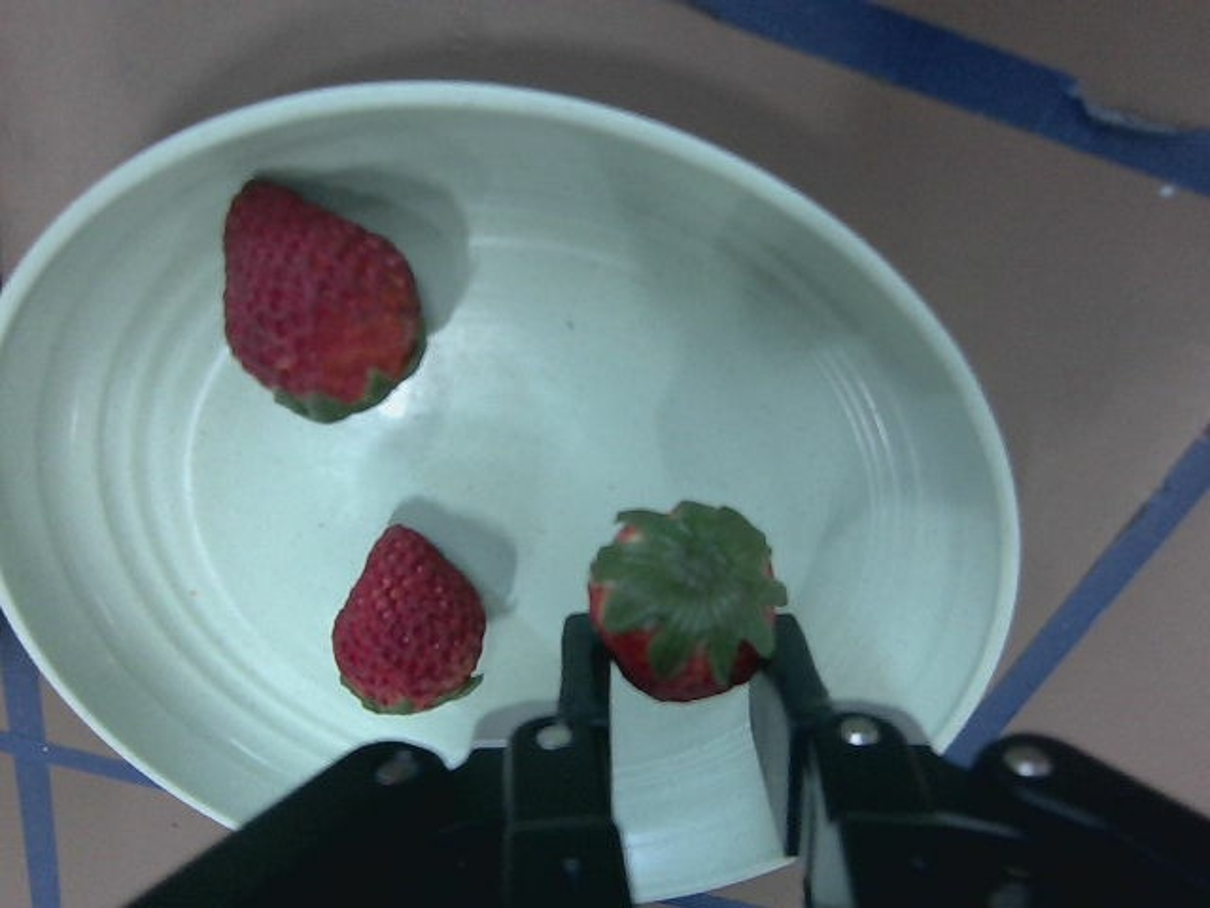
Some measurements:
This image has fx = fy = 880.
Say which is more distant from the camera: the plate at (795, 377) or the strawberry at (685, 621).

the plate

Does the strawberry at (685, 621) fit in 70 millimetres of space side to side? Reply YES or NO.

YES

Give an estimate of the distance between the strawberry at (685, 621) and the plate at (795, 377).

52 millimetres

